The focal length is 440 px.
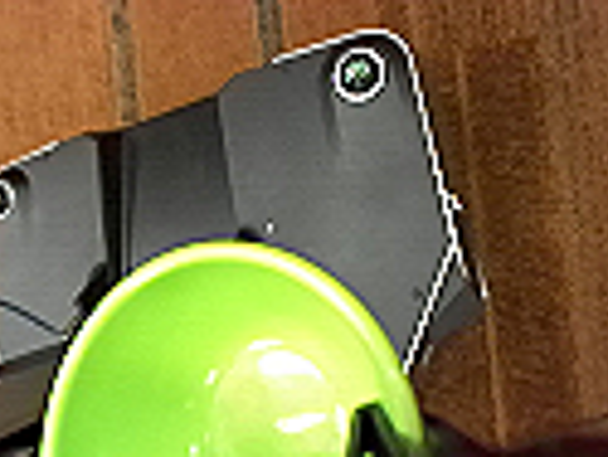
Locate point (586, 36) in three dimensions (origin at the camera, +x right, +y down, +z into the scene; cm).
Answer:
(41.0, -28.0, 61.8)

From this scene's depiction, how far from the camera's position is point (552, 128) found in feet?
2.079

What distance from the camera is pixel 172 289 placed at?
0.187 metres

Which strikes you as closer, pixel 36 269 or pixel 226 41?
pixel 36 269

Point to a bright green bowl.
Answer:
[226,367]

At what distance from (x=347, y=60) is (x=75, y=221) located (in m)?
0.406

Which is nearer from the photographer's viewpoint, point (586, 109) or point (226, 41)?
point (586, 109)

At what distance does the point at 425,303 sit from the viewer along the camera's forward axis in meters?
0.407

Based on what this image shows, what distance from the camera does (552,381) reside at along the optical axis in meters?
0.637

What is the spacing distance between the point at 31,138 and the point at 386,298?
3.044ft

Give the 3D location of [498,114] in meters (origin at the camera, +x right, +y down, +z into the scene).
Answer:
(0.297, -0.175, 0.657)

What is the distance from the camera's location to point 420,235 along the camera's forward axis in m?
0.427

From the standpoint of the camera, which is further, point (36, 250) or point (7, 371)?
point (36, 250)

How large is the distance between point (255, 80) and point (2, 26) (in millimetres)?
873

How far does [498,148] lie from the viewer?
658mm

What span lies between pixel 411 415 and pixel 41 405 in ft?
0.856

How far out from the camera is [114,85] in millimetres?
917

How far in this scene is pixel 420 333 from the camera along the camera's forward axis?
40.0 centimetres
